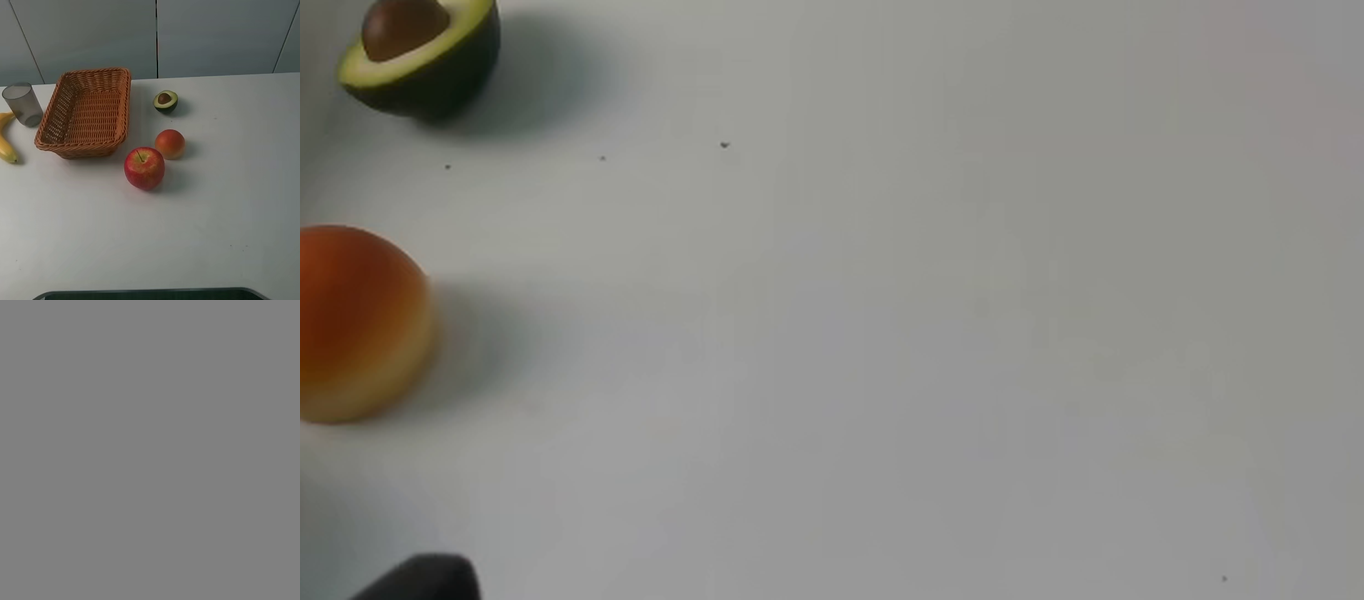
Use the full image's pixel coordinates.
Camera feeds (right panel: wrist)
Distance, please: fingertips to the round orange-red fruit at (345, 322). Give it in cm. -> 36.6 cm.
